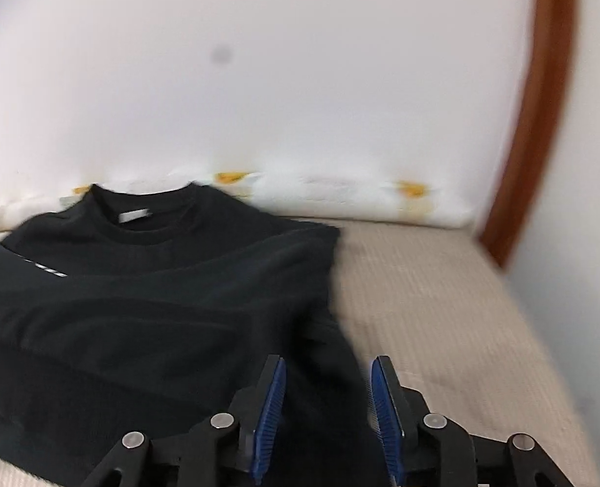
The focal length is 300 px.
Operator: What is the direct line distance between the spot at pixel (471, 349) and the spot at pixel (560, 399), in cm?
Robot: Somewhere around 11.3 centimetres.
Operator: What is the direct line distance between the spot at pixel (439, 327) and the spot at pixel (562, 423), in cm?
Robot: Somewhere around 16.0 centimetres.
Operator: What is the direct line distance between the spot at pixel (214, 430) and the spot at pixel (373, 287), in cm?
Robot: Somewhere around 24.4 centimetres.
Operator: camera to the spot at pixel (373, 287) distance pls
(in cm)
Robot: Somewhere near 29.1 centimetres.
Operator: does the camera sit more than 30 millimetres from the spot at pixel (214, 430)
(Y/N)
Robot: Y.
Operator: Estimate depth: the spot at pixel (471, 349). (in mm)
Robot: The spot at pixel (471, 349) sits about 227 millimetres away.
